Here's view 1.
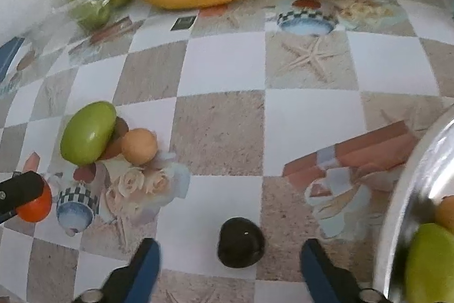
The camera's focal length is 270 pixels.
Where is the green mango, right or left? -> Left.
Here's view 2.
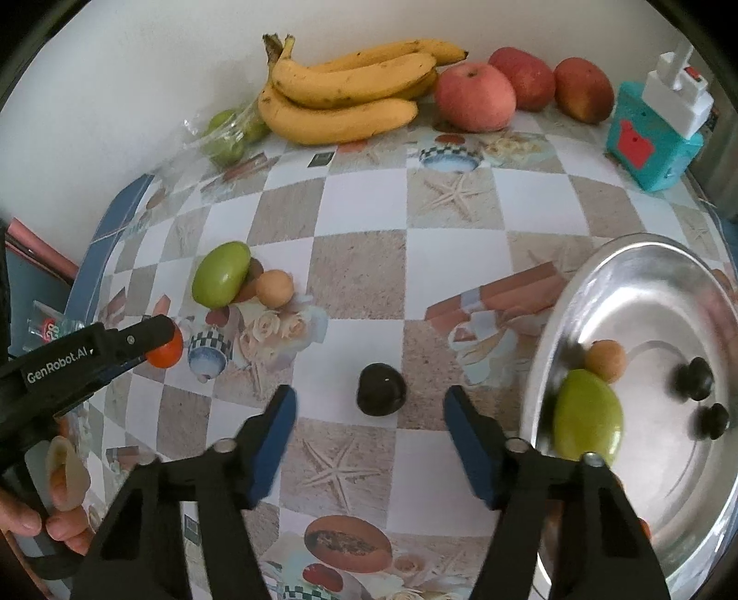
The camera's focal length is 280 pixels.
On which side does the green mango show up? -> Left.
